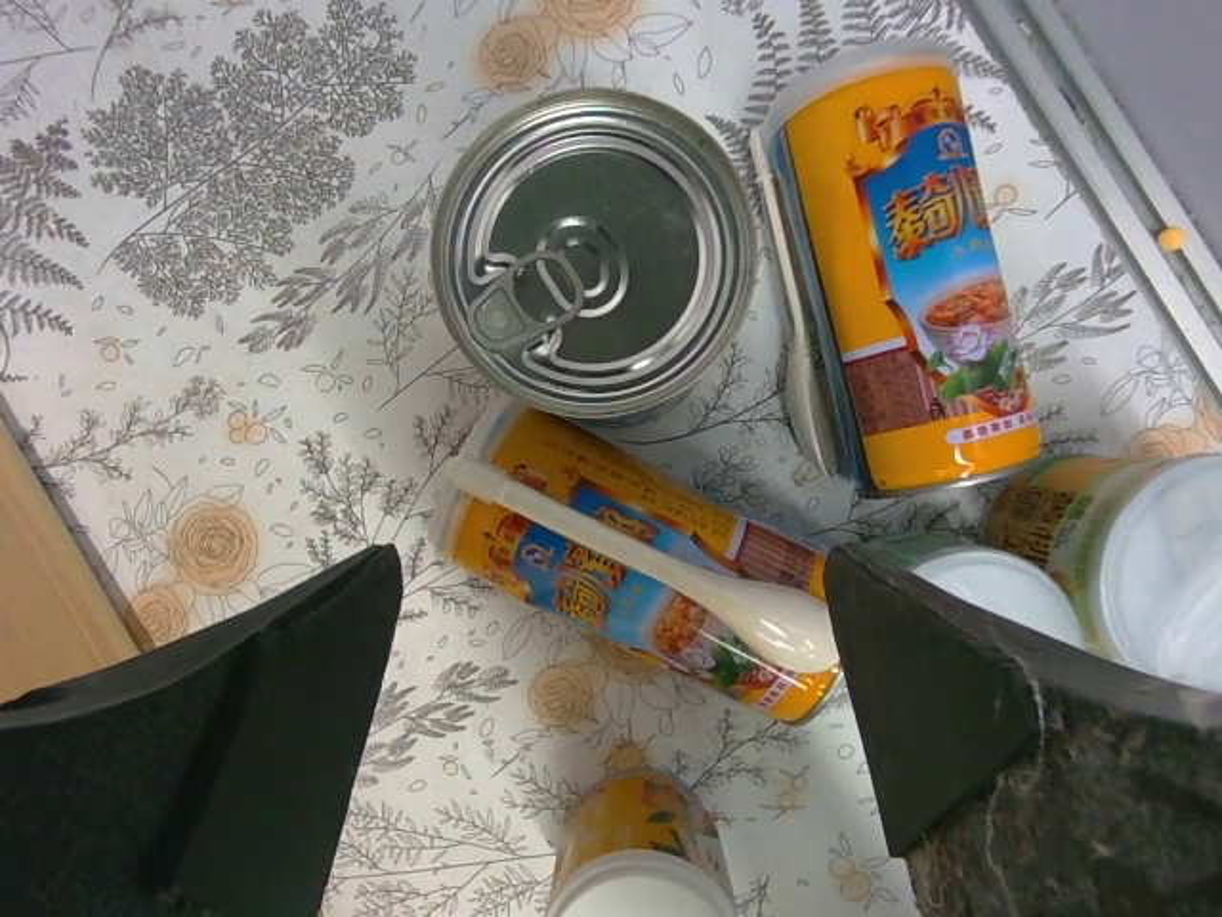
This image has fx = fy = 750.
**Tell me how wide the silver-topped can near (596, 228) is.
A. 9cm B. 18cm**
A

